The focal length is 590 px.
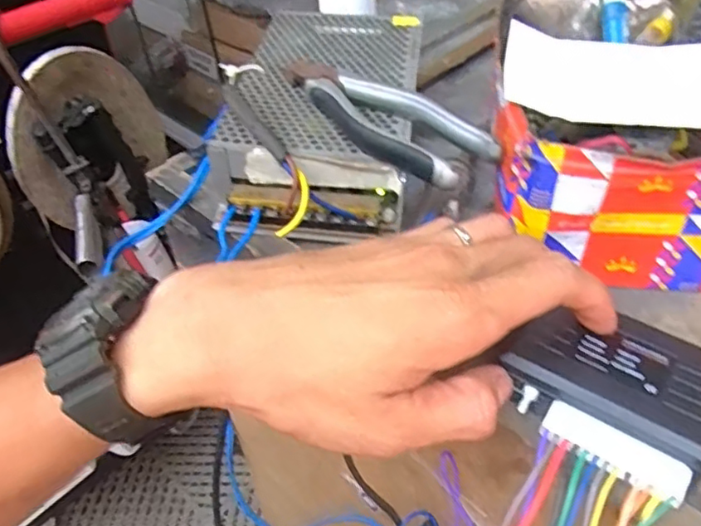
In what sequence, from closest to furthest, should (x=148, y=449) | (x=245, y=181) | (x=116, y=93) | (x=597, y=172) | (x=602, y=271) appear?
(x=597, y=172) < (x=602, y=271) < (x=245, y=181) < (x=116, y=93) < (x=148, y=449)

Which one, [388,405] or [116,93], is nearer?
[388,405]

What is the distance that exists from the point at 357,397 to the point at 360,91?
0.203 metres

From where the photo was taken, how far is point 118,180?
0.672 m

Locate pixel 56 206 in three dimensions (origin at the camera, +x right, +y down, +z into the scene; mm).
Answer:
(-299, -58, 608)

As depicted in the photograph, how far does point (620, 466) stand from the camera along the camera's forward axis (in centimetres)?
22.5

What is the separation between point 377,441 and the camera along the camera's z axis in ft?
0.705

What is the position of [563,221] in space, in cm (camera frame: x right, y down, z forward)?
(10.4, -2.0, 29.1)

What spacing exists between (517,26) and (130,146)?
456 millimetres

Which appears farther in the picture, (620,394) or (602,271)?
(602,271)

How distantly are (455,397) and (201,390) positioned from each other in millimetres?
94

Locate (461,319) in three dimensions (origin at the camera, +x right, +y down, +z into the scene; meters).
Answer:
(0.041, 0.021, 0.217)

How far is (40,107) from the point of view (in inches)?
20.65

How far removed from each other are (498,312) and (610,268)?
121 millimetres

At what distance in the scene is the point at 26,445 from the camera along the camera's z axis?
0.237m

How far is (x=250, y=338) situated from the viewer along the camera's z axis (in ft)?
0.717

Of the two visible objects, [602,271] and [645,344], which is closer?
[645,344]

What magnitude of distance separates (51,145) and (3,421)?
1.217 feet

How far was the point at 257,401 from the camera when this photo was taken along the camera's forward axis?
0.219 meters

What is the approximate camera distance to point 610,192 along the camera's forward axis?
273mm

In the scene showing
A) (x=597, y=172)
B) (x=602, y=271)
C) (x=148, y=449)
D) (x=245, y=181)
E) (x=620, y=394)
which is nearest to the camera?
(x=620, y=394)

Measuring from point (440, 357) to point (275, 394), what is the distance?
0.062m

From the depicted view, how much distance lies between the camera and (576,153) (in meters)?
0.267
